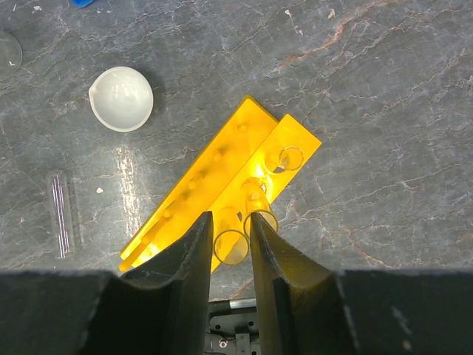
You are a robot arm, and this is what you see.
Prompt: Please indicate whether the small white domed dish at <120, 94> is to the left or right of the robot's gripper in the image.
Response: left

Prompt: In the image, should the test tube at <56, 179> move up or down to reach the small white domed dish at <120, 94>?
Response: up

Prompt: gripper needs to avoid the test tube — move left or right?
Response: right

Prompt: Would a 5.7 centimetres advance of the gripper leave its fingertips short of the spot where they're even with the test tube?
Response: yes

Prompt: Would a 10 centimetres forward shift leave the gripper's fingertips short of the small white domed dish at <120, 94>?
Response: yes

